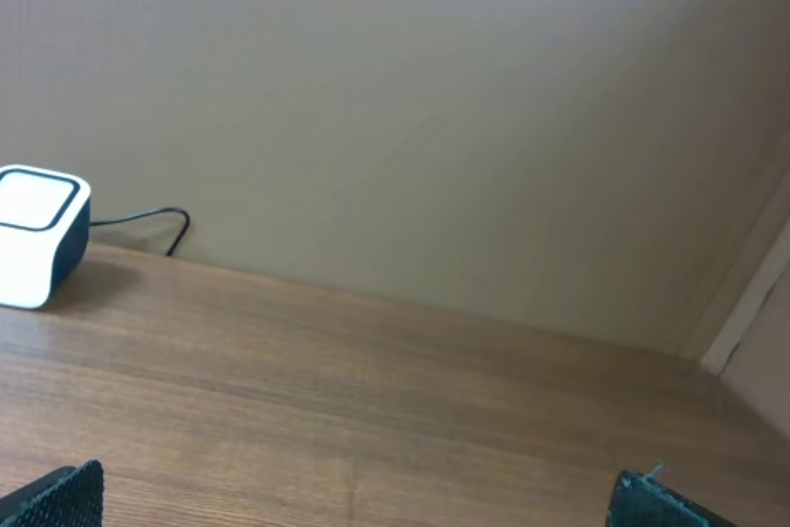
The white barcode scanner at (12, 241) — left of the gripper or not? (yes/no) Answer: yes
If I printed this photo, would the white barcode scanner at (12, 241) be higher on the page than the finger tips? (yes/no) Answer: yes
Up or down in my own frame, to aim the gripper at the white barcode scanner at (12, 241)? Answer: down
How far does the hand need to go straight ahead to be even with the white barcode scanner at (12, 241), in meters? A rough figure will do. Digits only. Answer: 0.35
